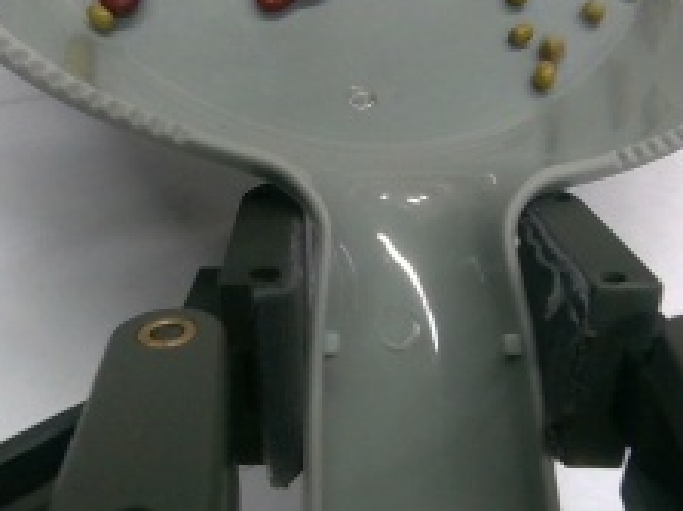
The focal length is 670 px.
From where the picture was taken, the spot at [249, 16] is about 0.11 m away.
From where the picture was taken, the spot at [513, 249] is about 0.08 m away.
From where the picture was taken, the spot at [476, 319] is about 0.08 m away.
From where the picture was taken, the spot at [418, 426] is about 0.08 m away.
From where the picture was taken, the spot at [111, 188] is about 0.14 m away.
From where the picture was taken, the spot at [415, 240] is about 0.09 m away.
